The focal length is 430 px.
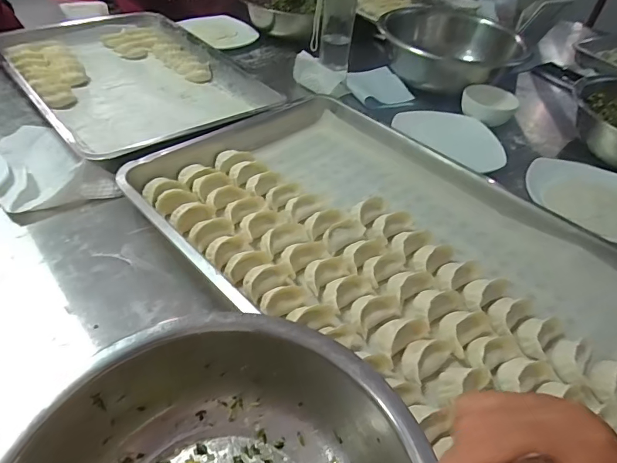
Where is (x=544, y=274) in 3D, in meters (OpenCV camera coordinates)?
(0.305, 0.056, 0.550)

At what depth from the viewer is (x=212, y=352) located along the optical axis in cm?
34.9

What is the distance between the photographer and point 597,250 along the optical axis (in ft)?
1.74

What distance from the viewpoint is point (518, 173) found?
68.6 centimetres

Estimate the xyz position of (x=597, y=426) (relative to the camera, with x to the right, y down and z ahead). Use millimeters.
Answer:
(123, 83, 182)

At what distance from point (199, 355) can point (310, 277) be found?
6.34 inches

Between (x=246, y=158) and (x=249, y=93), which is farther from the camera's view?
(x=249, y=93)

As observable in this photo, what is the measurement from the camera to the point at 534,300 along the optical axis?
0.51 metres

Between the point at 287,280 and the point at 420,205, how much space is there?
246 millimetres

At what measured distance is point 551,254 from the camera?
0.55m

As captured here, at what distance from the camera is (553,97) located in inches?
34.11

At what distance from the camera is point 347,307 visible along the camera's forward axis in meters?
0.46

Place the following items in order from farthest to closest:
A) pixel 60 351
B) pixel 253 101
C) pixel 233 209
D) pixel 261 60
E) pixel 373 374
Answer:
pixel 261 60 → pixel 253 101 → pixel 233 209 → pixel 60 351 → pixel 373 374

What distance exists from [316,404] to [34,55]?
84.8cm

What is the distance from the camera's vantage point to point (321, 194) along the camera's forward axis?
2.054 ft

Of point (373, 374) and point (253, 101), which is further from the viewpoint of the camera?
point (253, 101)

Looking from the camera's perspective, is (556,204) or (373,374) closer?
(373,374)

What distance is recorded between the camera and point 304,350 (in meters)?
0.34

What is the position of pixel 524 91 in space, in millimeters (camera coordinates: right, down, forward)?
(525, -340, 1034)

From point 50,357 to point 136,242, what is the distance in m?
0.16

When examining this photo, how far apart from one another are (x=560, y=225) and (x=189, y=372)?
48.7 cm

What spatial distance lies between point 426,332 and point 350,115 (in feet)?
1.34

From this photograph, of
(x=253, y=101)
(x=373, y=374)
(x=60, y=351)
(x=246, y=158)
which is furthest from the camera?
(x=253, y=101)
